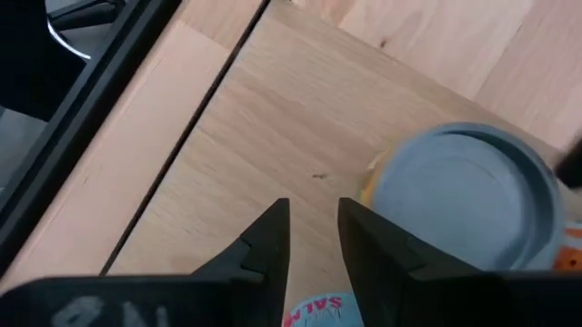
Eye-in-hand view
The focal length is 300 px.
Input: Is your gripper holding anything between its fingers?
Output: No, there is nothing gripped between the fingers.
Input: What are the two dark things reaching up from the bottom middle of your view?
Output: Your gripper's fingers.
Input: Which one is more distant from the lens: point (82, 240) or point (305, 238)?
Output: point (82, 240)
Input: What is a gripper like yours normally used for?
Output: It is used for grasping and moving objects.
